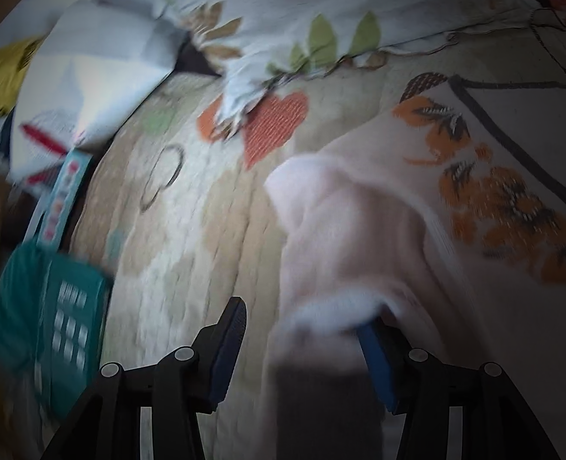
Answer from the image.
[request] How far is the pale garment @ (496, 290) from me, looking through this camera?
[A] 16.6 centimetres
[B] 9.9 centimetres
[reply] B
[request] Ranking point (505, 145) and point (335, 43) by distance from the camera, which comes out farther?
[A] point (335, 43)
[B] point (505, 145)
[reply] A
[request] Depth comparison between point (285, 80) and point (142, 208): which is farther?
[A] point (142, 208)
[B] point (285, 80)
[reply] A
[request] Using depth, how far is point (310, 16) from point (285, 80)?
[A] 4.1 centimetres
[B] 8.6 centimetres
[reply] B
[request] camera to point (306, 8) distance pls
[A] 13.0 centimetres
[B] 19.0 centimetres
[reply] B
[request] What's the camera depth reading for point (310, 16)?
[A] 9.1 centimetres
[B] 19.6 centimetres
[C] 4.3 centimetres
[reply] B
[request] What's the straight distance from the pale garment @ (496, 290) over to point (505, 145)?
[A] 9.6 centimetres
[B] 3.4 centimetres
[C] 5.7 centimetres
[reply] A
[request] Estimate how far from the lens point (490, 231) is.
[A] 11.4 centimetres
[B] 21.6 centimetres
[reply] A
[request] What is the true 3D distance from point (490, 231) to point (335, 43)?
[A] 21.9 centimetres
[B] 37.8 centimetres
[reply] A
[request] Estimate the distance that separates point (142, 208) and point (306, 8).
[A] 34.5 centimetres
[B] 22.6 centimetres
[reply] A
